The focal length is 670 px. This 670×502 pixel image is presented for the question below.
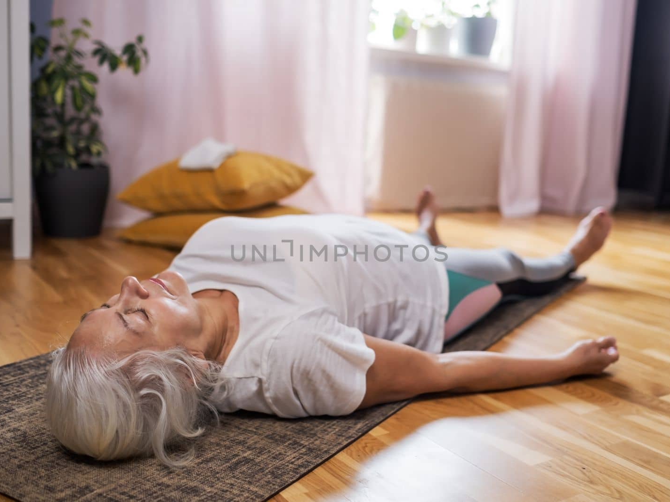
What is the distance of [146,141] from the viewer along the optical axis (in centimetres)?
272

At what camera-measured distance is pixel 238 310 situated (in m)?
1.08

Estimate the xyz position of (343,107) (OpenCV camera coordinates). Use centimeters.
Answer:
(4, -66, 306)

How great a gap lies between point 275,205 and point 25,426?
1551 mm

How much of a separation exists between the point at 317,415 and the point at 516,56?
2.96 m

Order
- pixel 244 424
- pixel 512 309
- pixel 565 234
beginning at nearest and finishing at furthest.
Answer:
pixel 244 424 → pixel 512 309 → pixel 565 234

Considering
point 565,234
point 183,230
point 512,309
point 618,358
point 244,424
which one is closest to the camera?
point 244,424

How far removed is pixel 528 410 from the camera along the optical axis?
1.17 meters

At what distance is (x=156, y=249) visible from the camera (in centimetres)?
239

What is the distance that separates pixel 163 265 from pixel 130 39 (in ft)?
3.40

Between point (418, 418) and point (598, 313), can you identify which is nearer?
point (418, 418)

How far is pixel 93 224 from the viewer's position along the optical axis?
2513 mm

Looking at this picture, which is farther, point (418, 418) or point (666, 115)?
point (666, 115)

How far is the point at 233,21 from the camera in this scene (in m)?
2.76

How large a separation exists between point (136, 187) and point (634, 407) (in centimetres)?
186

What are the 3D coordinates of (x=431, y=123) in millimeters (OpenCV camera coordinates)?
(510, -672, 3518)

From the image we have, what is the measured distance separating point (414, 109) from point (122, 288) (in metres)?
2.69

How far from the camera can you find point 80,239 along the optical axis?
8.11 feet

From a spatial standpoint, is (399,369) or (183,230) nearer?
(399,369)

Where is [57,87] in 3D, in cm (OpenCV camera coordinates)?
(-93, -55, 224)

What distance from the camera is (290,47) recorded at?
9.51 feet

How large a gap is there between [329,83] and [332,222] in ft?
5.67

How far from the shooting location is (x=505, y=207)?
3.67m
